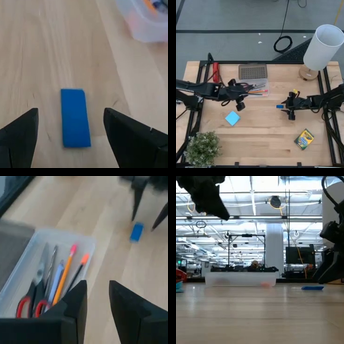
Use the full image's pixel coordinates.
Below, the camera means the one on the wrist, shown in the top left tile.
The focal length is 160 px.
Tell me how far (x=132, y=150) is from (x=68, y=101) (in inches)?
2.63

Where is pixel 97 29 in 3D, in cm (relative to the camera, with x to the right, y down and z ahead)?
(1.5, -6.3, 19.3)

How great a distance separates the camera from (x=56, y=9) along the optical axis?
19.5cm

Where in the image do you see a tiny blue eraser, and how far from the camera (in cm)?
(74,117), 12.6 cm

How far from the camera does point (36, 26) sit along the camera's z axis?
17.2 cm

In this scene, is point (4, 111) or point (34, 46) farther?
point (34, 46)

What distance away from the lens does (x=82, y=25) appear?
0.191 m

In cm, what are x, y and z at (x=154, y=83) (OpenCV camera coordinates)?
(6.8, 0.0, 17.2)

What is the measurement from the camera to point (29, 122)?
0.078 m

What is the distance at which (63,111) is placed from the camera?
0.127 m

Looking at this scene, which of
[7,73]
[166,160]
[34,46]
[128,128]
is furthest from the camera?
[34,46]

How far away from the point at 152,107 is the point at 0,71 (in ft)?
0.464

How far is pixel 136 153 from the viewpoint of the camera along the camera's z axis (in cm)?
7.5

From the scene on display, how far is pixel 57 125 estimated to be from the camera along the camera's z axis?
12.4cm

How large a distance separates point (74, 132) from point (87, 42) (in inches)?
3.96

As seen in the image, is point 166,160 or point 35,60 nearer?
point 166,160

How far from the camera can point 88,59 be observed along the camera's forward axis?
166mm
